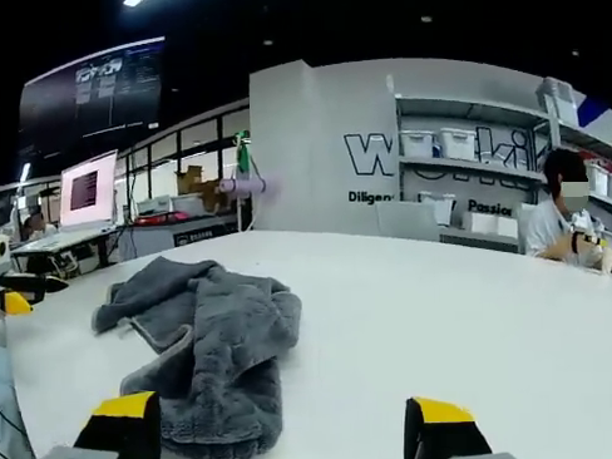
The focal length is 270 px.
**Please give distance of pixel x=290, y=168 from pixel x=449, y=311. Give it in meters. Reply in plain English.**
Around 2.68 m.

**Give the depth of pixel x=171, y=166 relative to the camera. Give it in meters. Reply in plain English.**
Estimated at 4.26 m.

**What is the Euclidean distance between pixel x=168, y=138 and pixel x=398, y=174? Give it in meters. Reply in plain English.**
4.01 m

